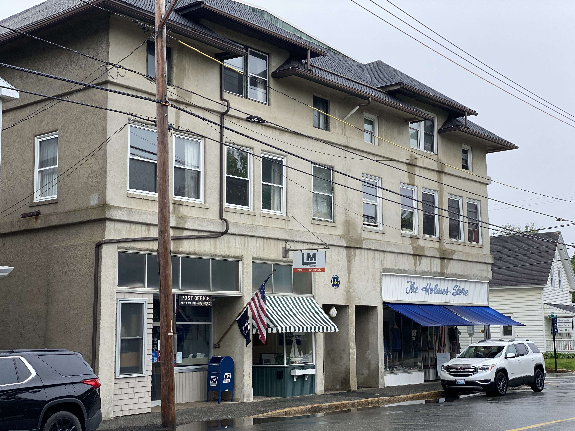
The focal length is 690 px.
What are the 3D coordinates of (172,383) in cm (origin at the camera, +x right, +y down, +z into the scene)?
(-229, 333, 1367)

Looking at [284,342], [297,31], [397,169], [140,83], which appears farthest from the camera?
[297,31]

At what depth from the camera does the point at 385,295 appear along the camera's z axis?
2364 centimetres

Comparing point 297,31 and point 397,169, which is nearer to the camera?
point 397,169

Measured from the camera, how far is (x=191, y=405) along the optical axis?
1777cm

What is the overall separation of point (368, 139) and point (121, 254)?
10.9m

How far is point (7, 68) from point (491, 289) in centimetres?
3475

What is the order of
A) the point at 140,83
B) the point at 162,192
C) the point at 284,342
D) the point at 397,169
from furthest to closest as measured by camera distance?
the point at 397,169 > the point at 284,342 > the point at 140,83 > the point at 162,192

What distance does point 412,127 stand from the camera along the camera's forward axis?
86.2 feet

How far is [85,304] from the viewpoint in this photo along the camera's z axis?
15672mm

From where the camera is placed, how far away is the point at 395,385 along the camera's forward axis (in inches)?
942

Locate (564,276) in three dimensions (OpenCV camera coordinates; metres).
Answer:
(19.44, 4.31, 48.25)

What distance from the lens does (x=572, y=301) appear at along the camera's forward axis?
176 feet

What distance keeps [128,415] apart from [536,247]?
3733cm

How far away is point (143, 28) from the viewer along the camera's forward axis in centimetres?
1552

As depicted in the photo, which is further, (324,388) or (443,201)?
(443,201)

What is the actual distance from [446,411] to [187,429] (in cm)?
621

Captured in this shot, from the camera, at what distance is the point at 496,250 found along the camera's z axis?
162 ft

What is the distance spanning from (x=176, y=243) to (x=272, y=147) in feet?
13.6

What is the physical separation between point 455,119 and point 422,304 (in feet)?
26.4

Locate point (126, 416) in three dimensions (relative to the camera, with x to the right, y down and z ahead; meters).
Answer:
(-3.66, 4.58, 15.69)

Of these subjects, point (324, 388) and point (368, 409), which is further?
point (324, 388)

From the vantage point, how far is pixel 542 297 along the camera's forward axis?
43.4 m
